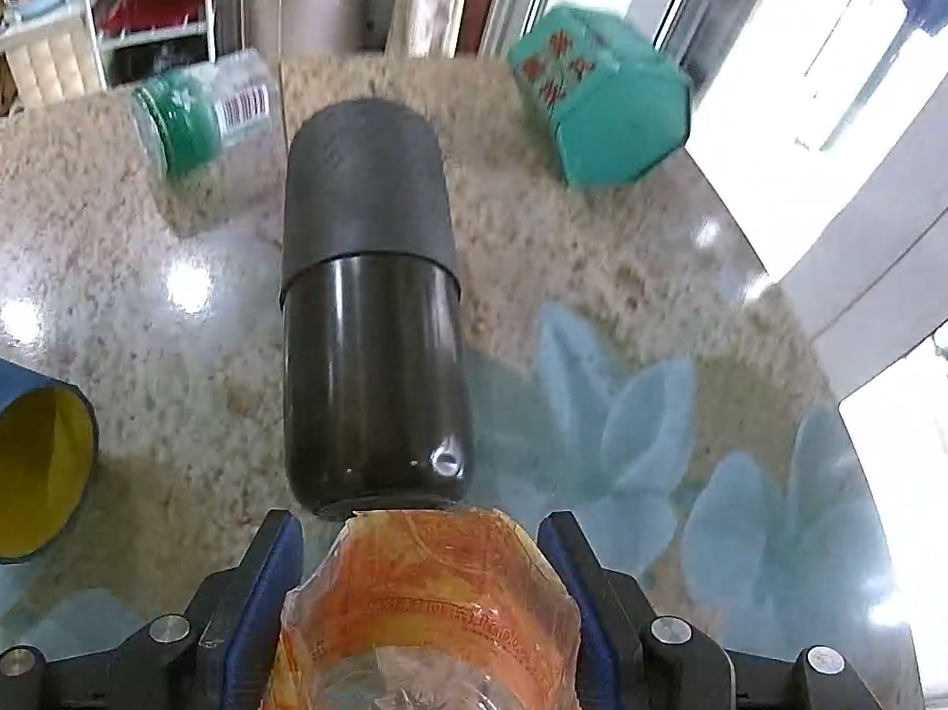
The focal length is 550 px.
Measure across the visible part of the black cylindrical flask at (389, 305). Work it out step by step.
Physical size ≈ 6.7 cm
Edges: (281, 315), (461, 300)
Size in the image = √((461 − 281)² + (315 − 300)²) = 181 px
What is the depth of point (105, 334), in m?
0.234
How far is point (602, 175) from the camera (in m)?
0.329
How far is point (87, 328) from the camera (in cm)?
23.4
